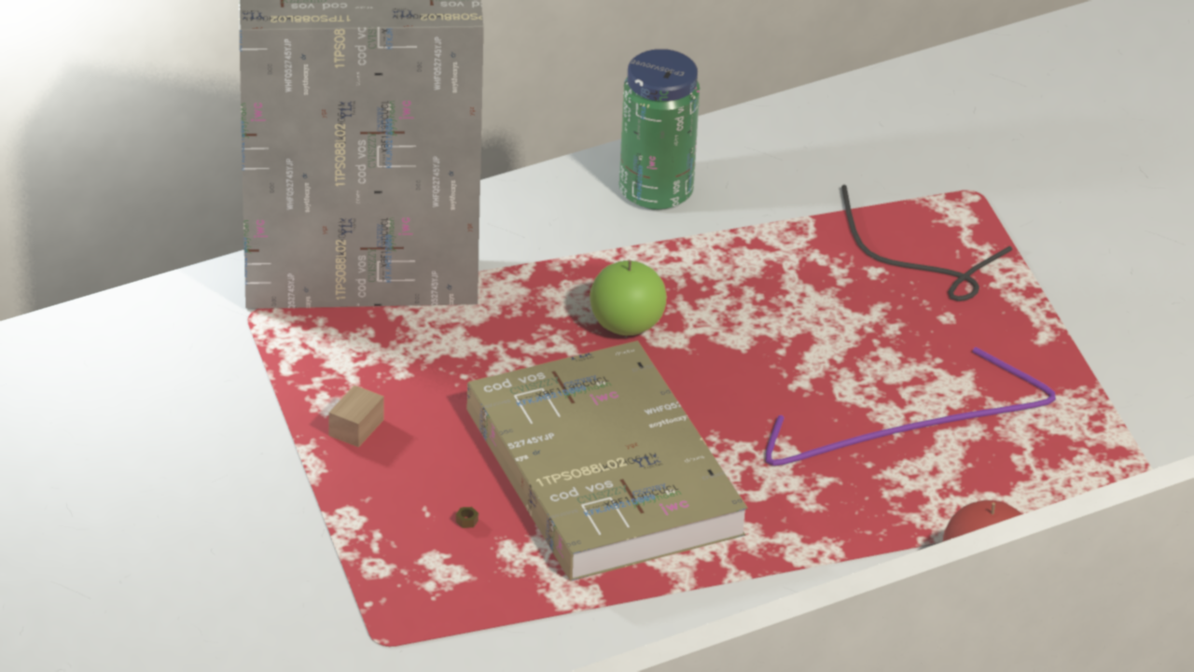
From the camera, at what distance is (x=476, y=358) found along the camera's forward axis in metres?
3.600

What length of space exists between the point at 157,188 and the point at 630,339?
0.501 metres

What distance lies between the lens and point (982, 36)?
13.069 ft

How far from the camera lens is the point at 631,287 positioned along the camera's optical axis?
359.3 centimetres

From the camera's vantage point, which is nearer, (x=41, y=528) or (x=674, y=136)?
(x=41, y=528)

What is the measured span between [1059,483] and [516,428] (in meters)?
0.442

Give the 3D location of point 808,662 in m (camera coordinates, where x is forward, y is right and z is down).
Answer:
(2.996, 0.146, 0.226)

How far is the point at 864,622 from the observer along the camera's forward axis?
299.9 centimetres

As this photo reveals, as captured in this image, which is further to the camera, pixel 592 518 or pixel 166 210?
pixel 166 210

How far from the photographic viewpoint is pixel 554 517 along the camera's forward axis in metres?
3.407

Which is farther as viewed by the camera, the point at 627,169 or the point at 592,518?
the point at 627,169

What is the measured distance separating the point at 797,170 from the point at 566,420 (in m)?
0.434

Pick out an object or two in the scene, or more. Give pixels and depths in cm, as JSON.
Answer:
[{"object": "box", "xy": [361, 151], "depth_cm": 354.3}, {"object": "book", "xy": [605, 460], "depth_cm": 346.2}]

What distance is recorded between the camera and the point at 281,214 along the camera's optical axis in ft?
11.738

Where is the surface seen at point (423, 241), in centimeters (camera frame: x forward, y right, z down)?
(360.7, -14.5, -7.9)

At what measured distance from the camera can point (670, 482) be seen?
135.60 inches

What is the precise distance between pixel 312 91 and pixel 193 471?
322 millimetres

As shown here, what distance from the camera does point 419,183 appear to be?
3568mm
